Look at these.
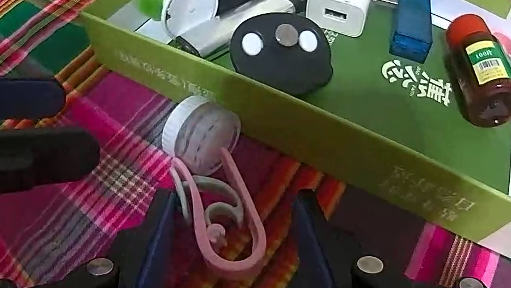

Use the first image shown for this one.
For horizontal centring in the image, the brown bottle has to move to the left.
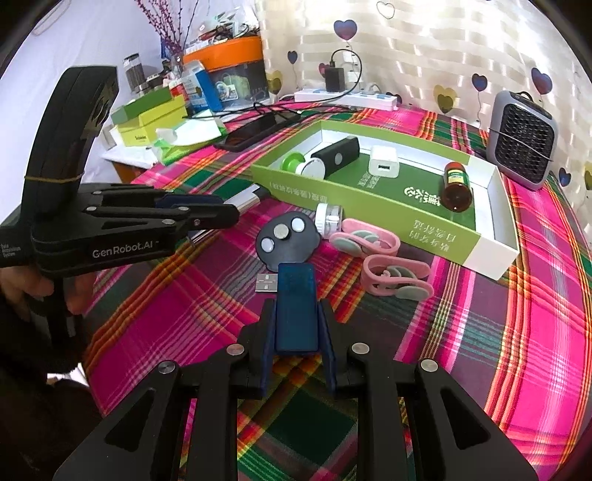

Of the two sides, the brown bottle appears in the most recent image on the right.
